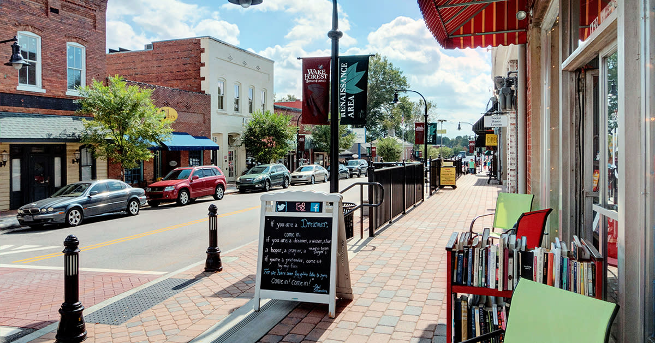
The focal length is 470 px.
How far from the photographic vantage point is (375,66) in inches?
2884

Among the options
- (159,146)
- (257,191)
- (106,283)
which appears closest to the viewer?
(106,283)

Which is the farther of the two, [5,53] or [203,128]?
[203,128]

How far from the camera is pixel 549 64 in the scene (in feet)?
18.5

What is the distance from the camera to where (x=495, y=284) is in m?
3.33

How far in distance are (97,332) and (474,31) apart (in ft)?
22.8

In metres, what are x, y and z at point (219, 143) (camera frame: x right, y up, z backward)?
(-6.77, 1.72, -29.12)

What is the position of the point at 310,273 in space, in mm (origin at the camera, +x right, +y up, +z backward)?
(-185, -1093, -5004)

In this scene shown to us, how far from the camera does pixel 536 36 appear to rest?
6.44 metres

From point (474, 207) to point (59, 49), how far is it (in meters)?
16.7

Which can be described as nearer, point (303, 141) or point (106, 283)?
point (106, 283)

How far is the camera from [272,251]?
5145 millimetres

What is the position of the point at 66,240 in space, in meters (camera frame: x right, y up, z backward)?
(-2.59, -0.69, -4.63)

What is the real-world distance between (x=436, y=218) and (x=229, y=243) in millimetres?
5147

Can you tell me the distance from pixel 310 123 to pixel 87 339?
4.10m

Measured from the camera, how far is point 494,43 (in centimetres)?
834

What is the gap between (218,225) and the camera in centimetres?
1255

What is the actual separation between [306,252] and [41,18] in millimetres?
17925

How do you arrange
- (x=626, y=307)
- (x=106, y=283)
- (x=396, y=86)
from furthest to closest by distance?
(x=396, y=86)
(x=106, y=283)
(x=626, y=307)

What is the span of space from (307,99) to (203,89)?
882 inches

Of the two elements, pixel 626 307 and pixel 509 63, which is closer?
pixel 626 307

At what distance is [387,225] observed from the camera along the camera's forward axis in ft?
34.4

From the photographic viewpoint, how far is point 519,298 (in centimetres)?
251
